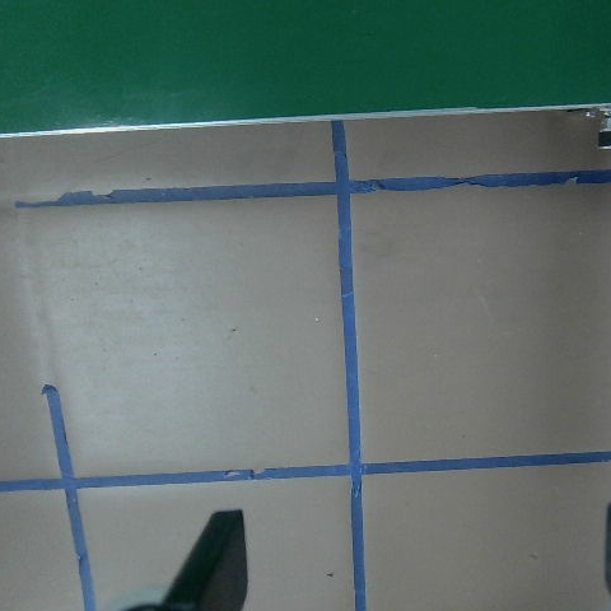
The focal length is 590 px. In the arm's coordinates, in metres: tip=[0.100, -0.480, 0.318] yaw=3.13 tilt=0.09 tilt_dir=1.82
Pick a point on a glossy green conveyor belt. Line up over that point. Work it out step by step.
Glossy green conveyor belt: at (57, 64)
Where the gripper would land: (385, 308)
Offset right in the picture ≈ -0.202 m
Offset up in the picture ≈ 0.171 m
Picture right, in the arm's axes = (cos(yaw), sin(yaw)) = (cos(3.13), sin(3.13)) = (-1.000, 0.012)
Picture up, in the arm's axes = (-sin(yaw), cos(yaw)) = (-0.012, -1.000)
Move = offset right × picture right + offset up × picture up = -0.202 × (-1.000, 0.012) + 0.171 × (-0.012, -1.000) = (0.200, -0.173) m
Target = tip + move = (0.100, -0.480) + (0.200, -0.173) = (0.300, -0.653) m
Distance to move = √(0.200² + (-0.173)²) = 0.264 m
Lined up already (within 0.02 m)? 0.264 ≥ 0.02, so no
